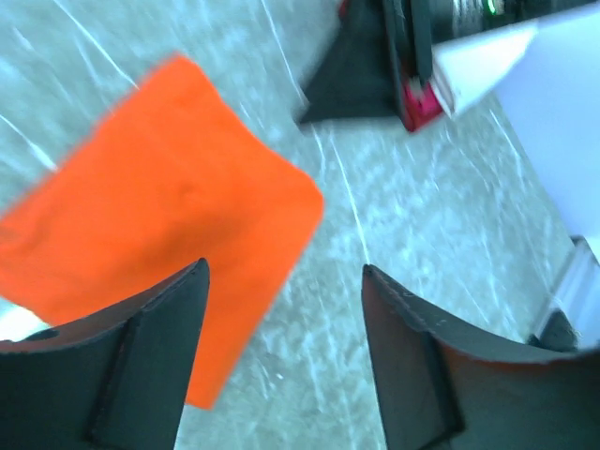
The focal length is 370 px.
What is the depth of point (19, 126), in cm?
27.4
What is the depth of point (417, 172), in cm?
49.1
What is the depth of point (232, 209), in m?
0.323
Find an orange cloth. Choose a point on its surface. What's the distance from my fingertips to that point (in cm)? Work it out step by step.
Where the fingertips would meet: at (284, 271), depth ≈ 14.9 cm
Orange cloth: at (172, 185), depth ≈ 30.3 cm
Ahead = object depth - fingertip depth = 30.3 - 14.9 = 15.4 cm
Right of the fingertips ≈ -9.9 cm
Down from the fingertips ≈ -5.3 cm
Straight-line distance = sqrt(ahead^2 + right^2 + down^2) = sqrt(15.4^2 + (-9.9)^2 + (-5.3)^2) = 19.1 cm
